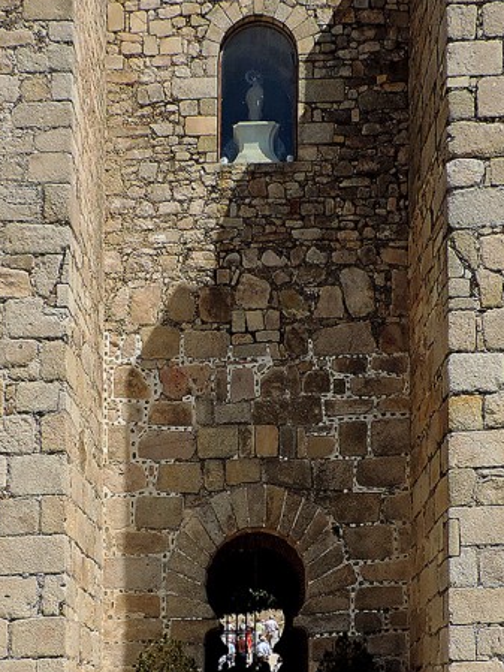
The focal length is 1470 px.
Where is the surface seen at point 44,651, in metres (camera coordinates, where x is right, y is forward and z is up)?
(-1.25, 8.86, -1.90)

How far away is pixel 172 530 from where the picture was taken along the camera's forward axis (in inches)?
445

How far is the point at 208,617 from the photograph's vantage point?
11212 millimetres

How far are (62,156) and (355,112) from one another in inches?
128

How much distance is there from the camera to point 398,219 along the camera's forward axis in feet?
38.3

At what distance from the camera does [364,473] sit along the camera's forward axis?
37.2ft

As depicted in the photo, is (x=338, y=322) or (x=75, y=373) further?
(x=338, y=322)

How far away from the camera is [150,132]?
11909mm

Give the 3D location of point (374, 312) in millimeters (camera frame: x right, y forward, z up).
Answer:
(967, 11554, 189)

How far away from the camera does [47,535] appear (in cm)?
898

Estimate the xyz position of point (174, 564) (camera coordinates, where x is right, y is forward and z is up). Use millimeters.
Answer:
(-595, 11252, -1751)

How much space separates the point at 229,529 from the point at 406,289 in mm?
2326

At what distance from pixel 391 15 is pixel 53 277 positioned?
4.28m

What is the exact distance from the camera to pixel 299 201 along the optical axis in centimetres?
1175

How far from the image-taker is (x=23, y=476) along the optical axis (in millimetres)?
9055

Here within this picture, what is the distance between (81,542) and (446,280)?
302cm

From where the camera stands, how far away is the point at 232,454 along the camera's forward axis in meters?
11.4

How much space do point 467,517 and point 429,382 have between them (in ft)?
4.55

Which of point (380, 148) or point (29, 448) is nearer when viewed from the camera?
point (29, 448)

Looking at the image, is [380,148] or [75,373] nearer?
[75,373]

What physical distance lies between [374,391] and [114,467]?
2.10 metres
